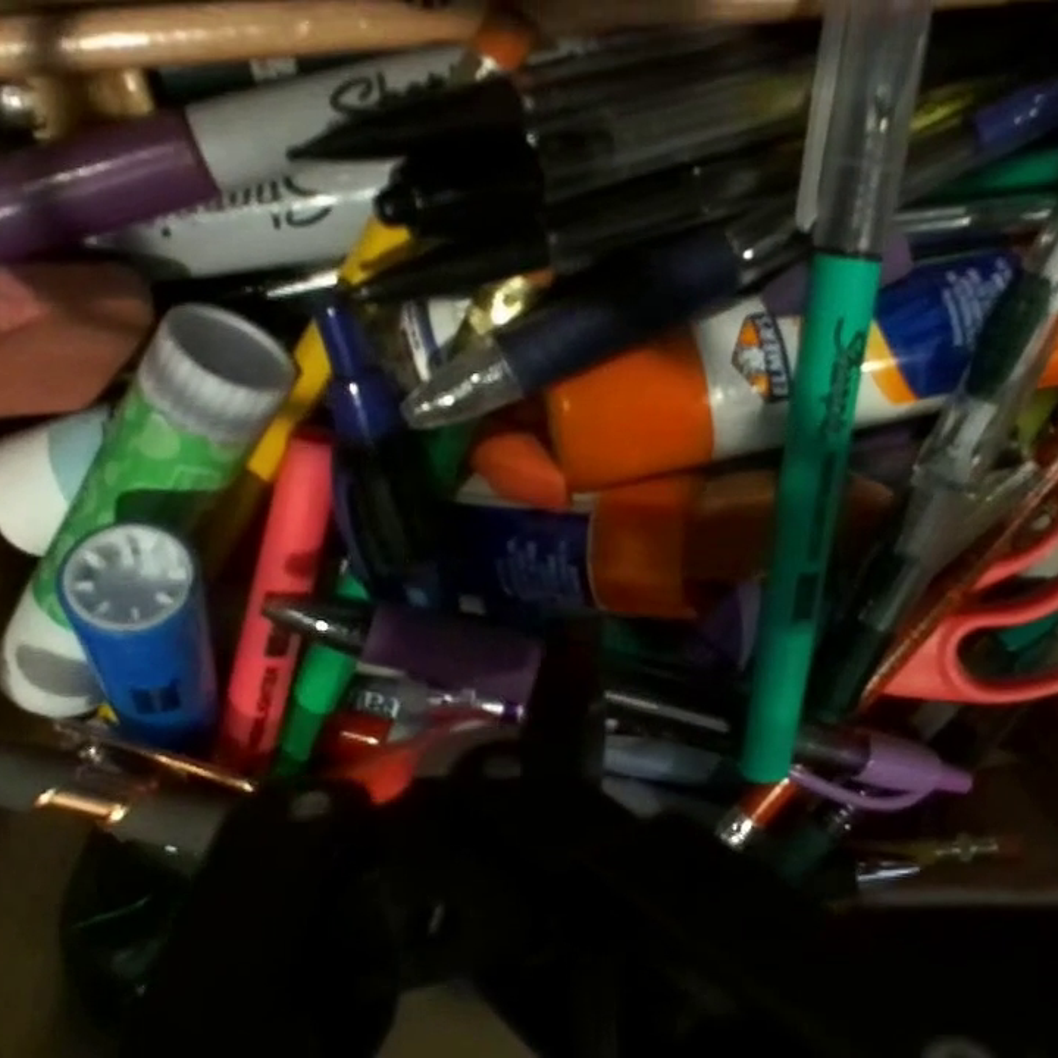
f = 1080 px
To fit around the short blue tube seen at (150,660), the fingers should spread 1.7 centimeters.
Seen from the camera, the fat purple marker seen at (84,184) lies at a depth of 14.6 centimeters.
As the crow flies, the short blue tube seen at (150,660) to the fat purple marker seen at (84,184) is 6.7 centimeters.
